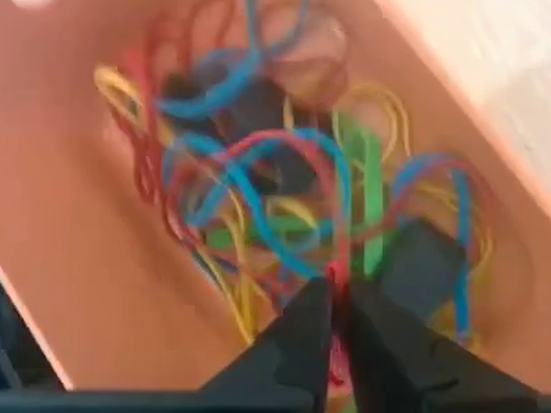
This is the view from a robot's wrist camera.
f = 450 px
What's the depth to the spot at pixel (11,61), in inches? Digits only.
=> 6.4
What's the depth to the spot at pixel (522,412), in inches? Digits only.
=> 1.5
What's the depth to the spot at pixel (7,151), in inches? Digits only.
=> 6.6
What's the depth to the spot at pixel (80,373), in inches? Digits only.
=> 5.4
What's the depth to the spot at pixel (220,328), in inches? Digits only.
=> 7.6
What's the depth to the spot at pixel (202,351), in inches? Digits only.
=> 7.0
